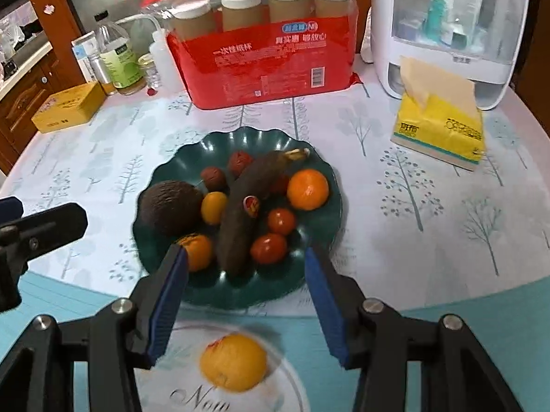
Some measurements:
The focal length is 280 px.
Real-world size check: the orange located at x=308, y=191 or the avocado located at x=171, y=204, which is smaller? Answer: The orange
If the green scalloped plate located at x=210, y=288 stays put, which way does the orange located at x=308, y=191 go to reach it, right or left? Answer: Left
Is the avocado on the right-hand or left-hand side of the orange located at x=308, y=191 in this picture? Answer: Left
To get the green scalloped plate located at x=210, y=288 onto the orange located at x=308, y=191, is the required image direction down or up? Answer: Up
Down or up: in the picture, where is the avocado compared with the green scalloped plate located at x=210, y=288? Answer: Up
